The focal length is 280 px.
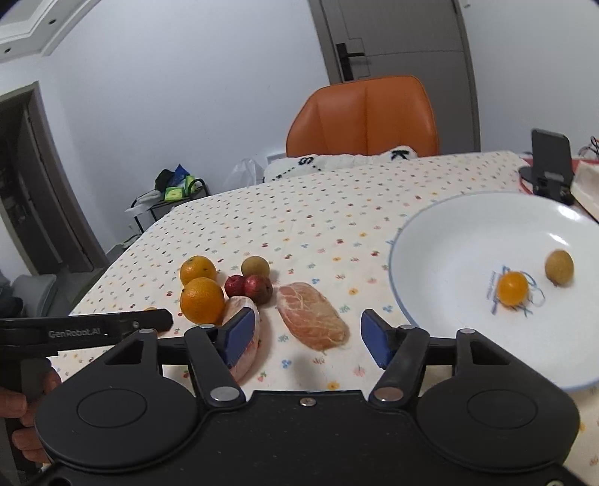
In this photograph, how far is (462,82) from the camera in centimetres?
126.2

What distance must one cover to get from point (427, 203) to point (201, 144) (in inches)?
70.12

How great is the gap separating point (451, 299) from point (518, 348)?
2.50 inches

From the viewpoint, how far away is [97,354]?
217 mm

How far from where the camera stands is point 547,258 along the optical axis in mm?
159

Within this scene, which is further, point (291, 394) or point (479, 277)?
point (479, 277)

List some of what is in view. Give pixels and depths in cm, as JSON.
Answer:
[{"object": "tiny orange fruit", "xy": [512, 287], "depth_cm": 14.8}, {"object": "white plate", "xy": [441, 239], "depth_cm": 21.7}]

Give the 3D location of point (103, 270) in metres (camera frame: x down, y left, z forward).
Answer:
(0.233, 1.982, 2.174)

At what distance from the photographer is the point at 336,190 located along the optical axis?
41.1 centimetres

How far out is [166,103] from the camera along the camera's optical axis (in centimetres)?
157.2

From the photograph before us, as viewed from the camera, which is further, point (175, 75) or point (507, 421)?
point (175, 75)

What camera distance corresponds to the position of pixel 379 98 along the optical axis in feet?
2.267

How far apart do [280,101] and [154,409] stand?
1.740 m

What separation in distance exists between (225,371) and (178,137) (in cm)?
203.0

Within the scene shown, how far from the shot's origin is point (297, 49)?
52.33 inches

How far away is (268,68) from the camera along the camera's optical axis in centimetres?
141.1

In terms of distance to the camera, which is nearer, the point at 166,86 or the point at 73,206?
the point at 166,86

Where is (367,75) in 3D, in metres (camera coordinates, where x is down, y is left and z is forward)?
(-0.979, -0.341, 1.362)
